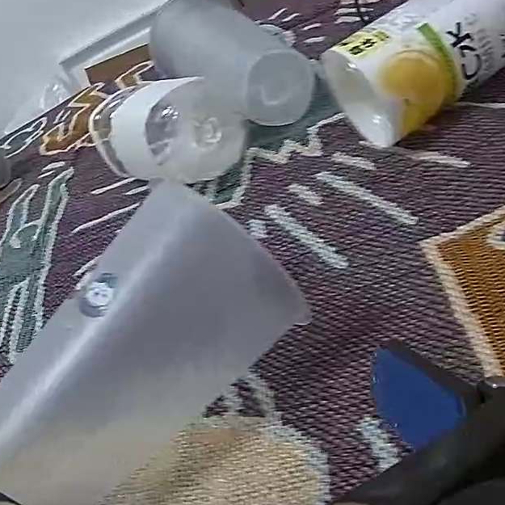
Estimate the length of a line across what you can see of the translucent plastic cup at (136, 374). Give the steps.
Physical span: about 6.9 cm
Edges: (56, 311), (192, 419)
Apparent span = sqrt((192 - 56)^2 + (419 - 311)^2) = 174 px
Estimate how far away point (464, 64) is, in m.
0.289
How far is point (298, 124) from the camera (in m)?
0.388
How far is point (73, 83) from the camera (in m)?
1.890
